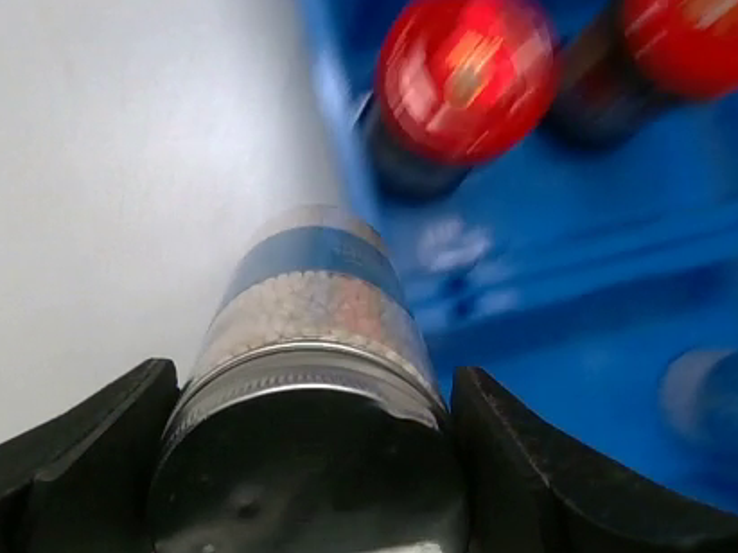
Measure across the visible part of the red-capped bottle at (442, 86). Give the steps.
Physical size ~ 6.3 cm
Endpoints: (378, 70), (545, 113)
Apparent size = sqrt((545 - 378)**2 + (113 - 70)**2) = 172 px
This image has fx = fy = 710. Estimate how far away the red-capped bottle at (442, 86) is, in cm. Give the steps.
Depth = focal length * physical size / apparent size = 710 * 6.3 / 172 = 26.0 cm
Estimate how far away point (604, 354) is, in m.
0.397
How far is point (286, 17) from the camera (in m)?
0.385
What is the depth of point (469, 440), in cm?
13.1
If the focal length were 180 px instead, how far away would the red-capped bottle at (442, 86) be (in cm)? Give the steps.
Depth = focal length * physical size / apparent size = 180 * 6.3 / 172 = 6.6 cm
